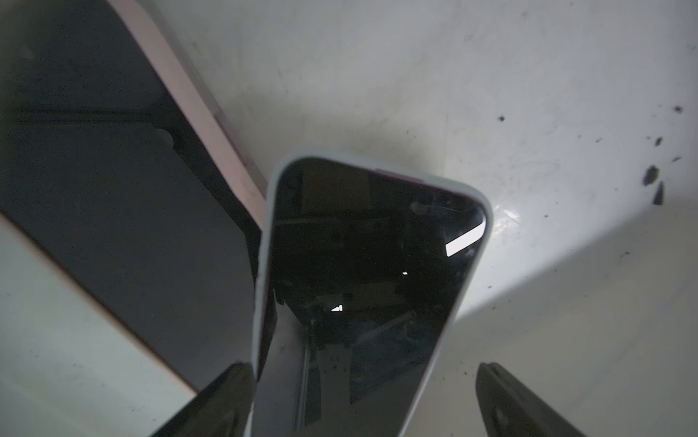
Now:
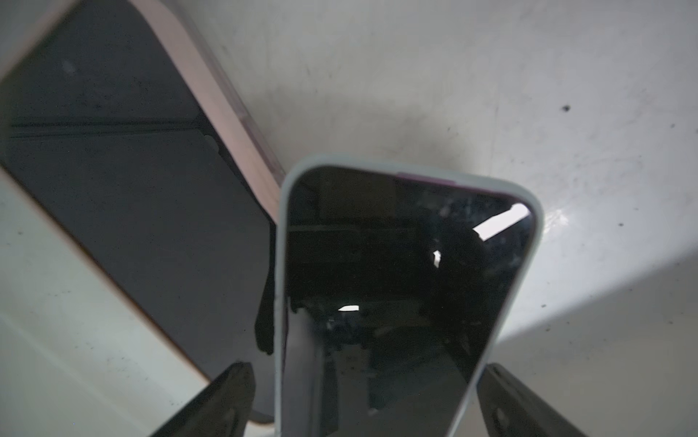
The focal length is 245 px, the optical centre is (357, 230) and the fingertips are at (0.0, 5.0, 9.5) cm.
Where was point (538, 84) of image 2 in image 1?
[478, 97]
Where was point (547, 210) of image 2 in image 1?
[493, 206]
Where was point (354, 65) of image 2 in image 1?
[322, 70]
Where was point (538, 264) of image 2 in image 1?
[488, 252]
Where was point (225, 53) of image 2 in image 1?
[196, 49]
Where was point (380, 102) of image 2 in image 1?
[347, 105]
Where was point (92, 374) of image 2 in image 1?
[38, 386]
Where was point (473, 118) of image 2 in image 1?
[427, 123]
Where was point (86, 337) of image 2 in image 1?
[30, 343]
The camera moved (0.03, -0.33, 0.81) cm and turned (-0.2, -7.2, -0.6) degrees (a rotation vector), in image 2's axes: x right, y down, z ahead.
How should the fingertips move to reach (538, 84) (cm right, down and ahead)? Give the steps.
Match in image 1: (478, 97)
Lens distortion: small
Without the rotation = (478, 97) rotated by (0.2, 7.2, 0.6) degrees = (521, 87)
Shift in x = 521 - 538 = -17 px
Pixels from centre = 521 - 357 = 164 px
Depth = (focal length · move right - pixels from centre · move ahead) / shift = (245 · 0.03 - 164 · 0.81) / (-17) = (7.35 - 132.84) / (-17) = -125.49 / (-17) = 7.4 cm
Right of the camera ≈ 5.5 cm
Down from the camera ≈ -4.2 cm
Offset = (right, down, depth) - fingertips = (5.5, -4.2, 7.4) - (0.0, 5.0, 9.5) = (5.5, -9.2, -2.1) cm
Would closing now pinch that exact spot? no
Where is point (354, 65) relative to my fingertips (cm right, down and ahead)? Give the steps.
Match in image 1: (322, 70)
Lens distortion: small
Without the rotation = (322, 70) rotated by (0.2, 7.2, 0.6) degrees = (355, 70)
Shift in y = 70 - 65 = 5 px, too small to triangulate
Depth ≈ 7.8 cm
Right of the camera ≈ -0.1 cm
Down from the camera ≈ -5.0 cm
Offset = (right, down, depth) - fingertips = (-0.1, -5.0, 7.8) - (0.0, 5.0, 9.5) = (-0.1, -10.0, -1.7) cm
Would closing now pinch that exact spot? no
